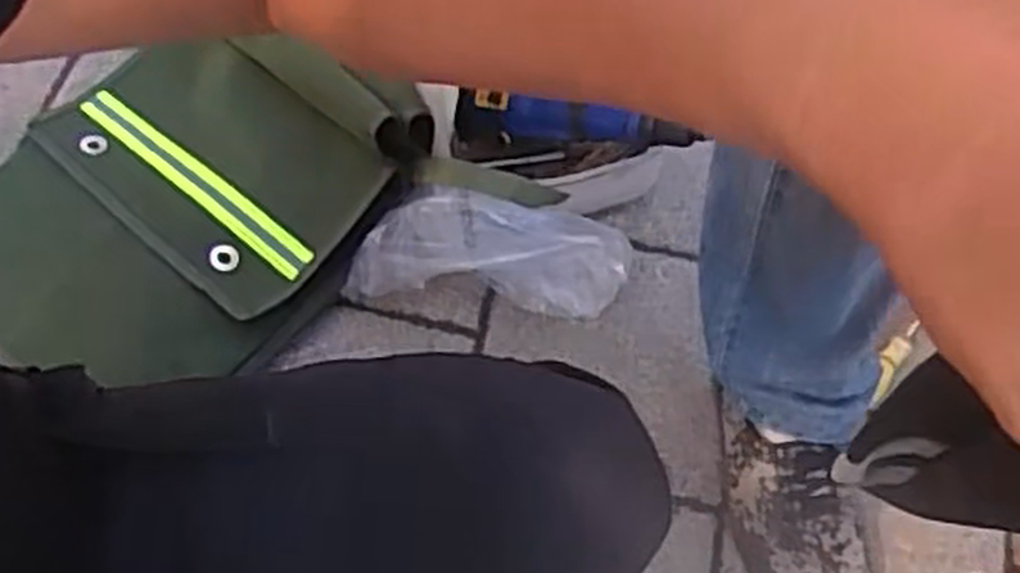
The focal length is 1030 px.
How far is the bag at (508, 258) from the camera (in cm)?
96.9
